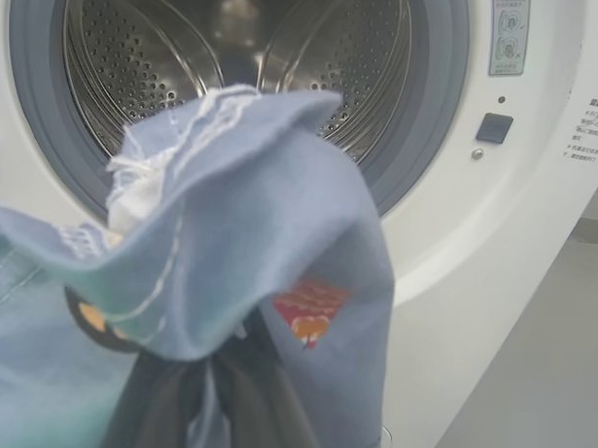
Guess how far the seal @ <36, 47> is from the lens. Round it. 30 cm, roughly.
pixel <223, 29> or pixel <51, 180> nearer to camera Pixel <51, 180>, by the look of it.
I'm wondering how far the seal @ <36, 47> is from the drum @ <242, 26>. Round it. roughly 38 cm
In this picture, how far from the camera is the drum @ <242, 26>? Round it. Its depth is about 63 cm.
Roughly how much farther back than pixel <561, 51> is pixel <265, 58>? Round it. Looks like 32 cm.
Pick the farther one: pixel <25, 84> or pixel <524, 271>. The farther one is pixel <524, 271>.
